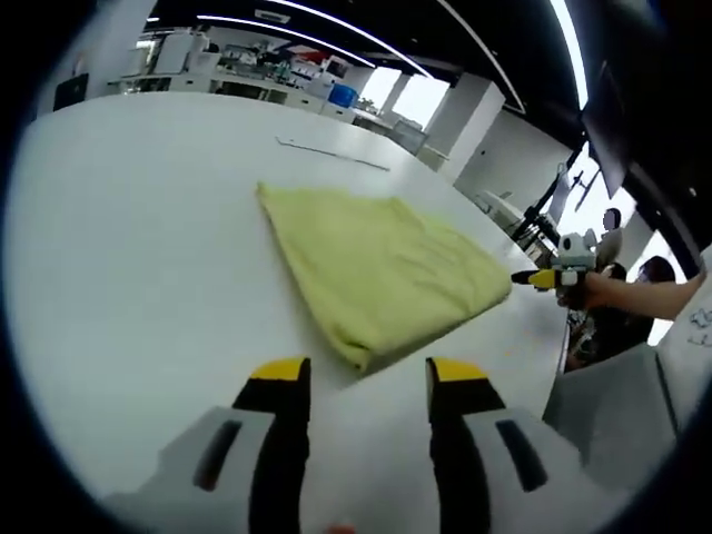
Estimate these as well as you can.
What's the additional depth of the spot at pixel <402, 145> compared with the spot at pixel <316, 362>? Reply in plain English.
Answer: I'd say 96.1 inches.
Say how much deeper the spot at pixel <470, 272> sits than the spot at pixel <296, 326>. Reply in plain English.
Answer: by 6.6 inches
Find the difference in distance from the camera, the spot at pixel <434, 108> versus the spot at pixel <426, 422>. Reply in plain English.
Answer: By about 173.3 inches.
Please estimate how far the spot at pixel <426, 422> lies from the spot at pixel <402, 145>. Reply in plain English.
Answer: Just about 113.8 inches.
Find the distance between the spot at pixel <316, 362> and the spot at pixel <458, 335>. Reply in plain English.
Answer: Somewhere around 5.6 inches.
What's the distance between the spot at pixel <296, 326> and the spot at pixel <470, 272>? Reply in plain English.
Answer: About 10.1 inches apart.
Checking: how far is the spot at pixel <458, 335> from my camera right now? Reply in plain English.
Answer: Roughly 8.1 inches from the viewpoint.
